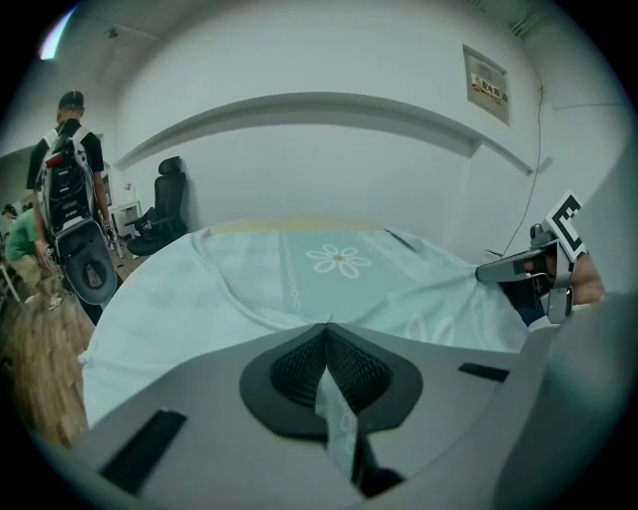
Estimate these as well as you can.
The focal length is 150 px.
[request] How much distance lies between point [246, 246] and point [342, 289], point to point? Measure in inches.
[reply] 11 in
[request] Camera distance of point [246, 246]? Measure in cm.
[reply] 37 cm
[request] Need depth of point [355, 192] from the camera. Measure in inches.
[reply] 40 in
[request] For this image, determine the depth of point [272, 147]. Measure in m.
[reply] 0.94 m
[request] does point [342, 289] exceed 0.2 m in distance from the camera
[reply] yes
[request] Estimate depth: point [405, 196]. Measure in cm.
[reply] 96 cm
